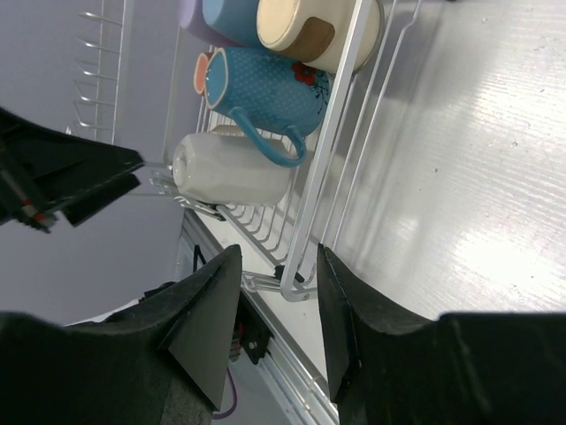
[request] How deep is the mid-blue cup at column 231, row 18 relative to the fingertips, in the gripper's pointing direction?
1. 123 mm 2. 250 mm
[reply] 2
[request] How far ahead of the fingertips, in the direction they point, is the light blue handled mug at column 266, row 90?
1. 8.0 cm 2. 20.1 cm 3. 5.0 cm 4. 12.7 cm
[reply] 2
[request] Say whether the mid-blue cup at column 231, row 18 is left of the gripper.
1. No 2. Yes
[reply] 2
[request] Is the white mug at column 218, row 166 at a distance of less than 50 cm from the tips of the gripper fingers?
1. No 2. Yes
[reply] 2
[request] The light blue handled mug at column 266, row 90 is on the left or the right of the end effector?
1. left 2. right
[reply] 1
